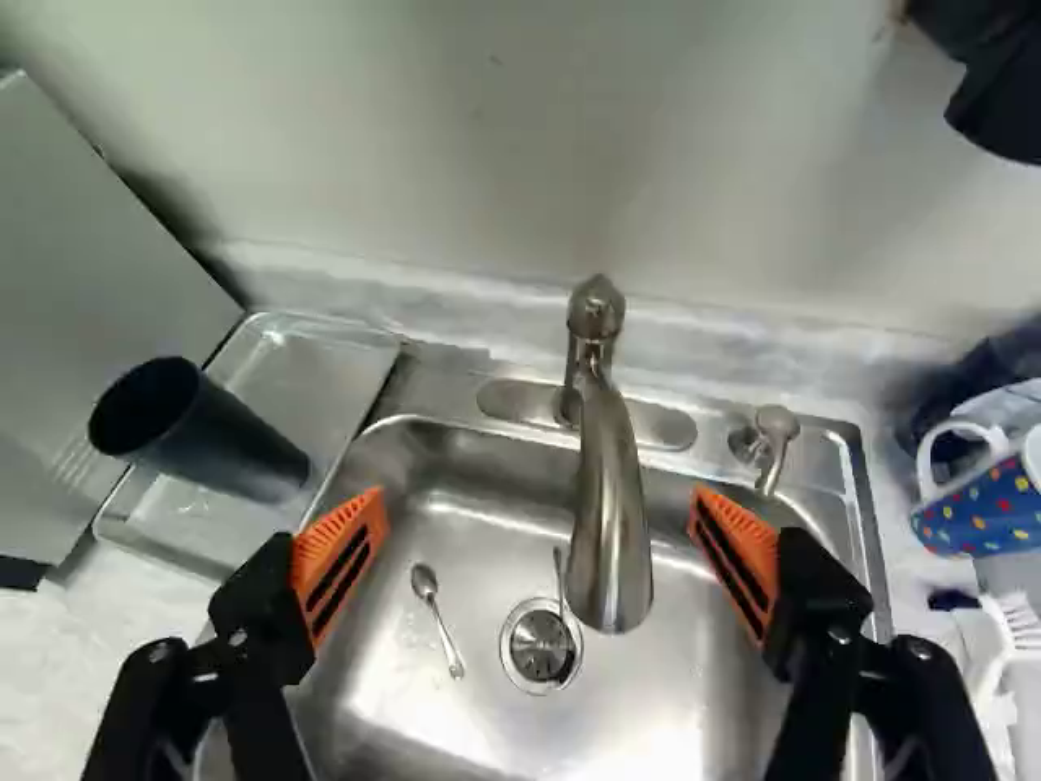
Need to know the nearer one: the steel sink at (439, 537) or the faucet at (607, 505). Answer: The faucet
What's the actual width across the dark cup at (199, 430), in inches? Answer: 3.4 in
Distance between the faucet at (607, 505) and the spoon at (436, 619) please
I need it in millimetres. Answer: 459 mm
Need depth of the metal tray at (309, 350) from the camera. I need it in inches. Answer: 21.3 in
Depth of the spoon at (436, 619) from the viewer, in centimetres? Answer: 55.6 cm
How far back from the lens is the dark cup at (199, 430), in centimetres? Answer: 30.4 cm
